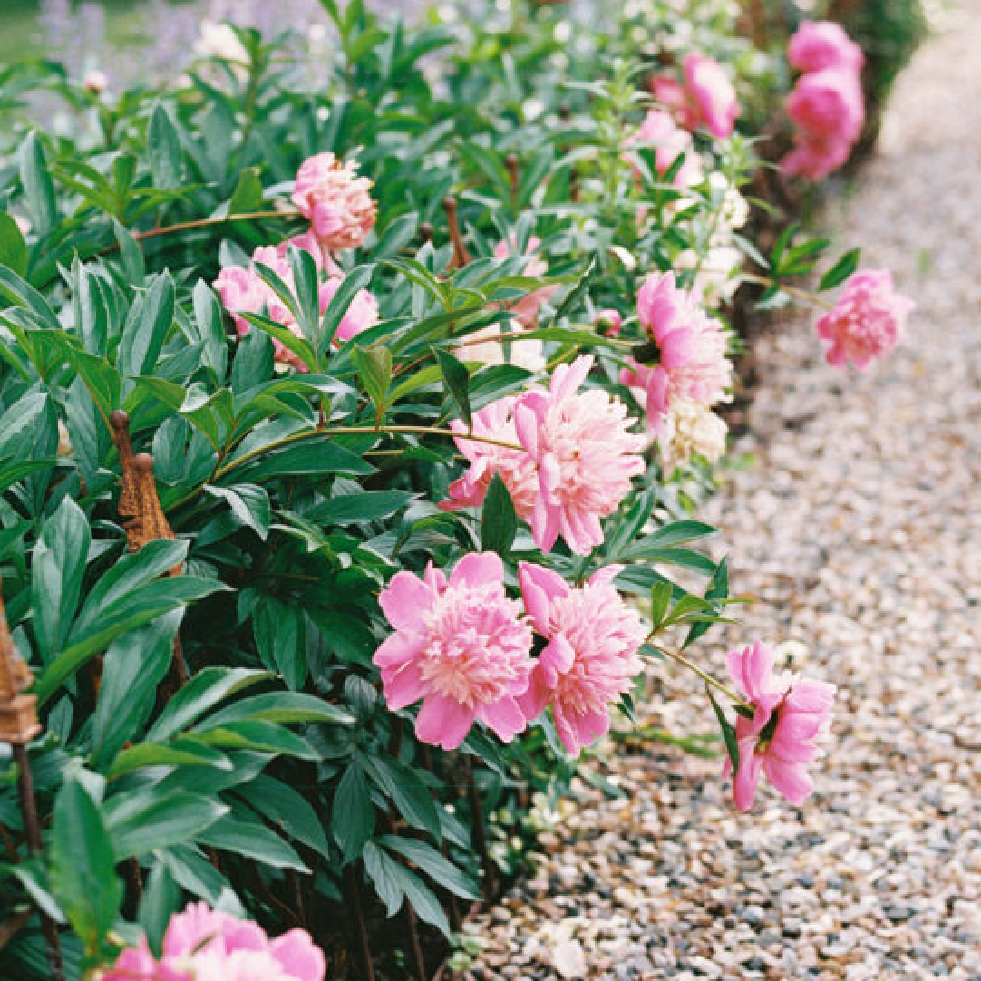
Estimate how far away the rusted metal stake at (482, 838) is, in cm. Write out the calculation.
Edges: (467, 772), (496, 895)
Actual span ≈ 15.9 cm
Apparent span = √((496 − 467)² + (895 − 772)²) = 126 px
Focal length ≈ 1580 px
Depth = focal length × actual span / apparent span = 1580 × 15.9 / 126 = 199.4 cm
